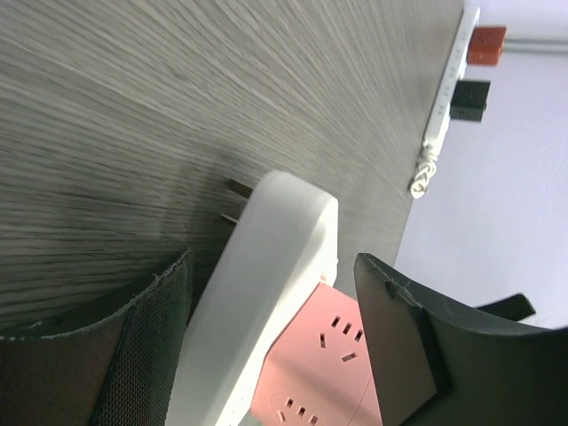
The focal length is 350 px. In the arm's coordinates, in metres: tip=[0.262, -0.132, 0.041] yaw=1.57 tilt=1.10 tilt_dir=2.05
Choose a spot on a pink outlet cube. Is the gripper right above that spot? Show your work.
Pink outlet cube: at (328, 355)
Where the gripper would land: (276, 257)
Error right in the image: about 0.004 m
Error up in the image: about -0.048 m
Image right, in the arm's axes = (cos(yaw), sin(yaw)) = (cos(1.57), sin(1.57)) = (0.001, 1.000)
Image up, in the arm's axes = (-sin(yaw), cos(yaw)) = (-1.000, 0.001)
Move = error right * image right + error up * image up = 0.004 * (0.001, 1.000) + (-0.048) * (-1.000, 0.001) = (0.048, 0.004) m
Target = tip + move = (0.262, -0.132) + (0.048, 0.004) = (0.310, -0.128) m
Distance to move = sqrt(0.048^2 + 0.004^2) = 0.048 m
Lined up (within 0.02 m)? 0.048 >= 0.02, so no
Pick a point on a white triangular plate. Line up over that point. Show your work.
White triangular plate: at (266, 285)
Where the gripper would land: (276, 257)
Error right in the image: about -0.015 m
Error up in the image: about -0.002 m
Image right, in the arm's axes = (cos(yaw), sin(yaw)) = (cos(1.57), sin(1.57)) = (0.001, 1.000)
Image up, in the arm's axes = (-sin(yaw), cos(yaw)) = (-1.000, 0.001)
Move = error right * image right + error up * image up = -0.015 * (0.001, 1.000) + (-0.002) * (-1.000, 0.001) = (0.002, -0.015) m
Target = tip + move = (0.262, -0.132) + (0.002, -0.015) = (0.264, -0.147) m
Distance to move = sqrt(0.002^2 + (-0.015)^2) = 0.015 m
Lined up before moving (within 0.02 m)? 0.015 < 0.02, so yes
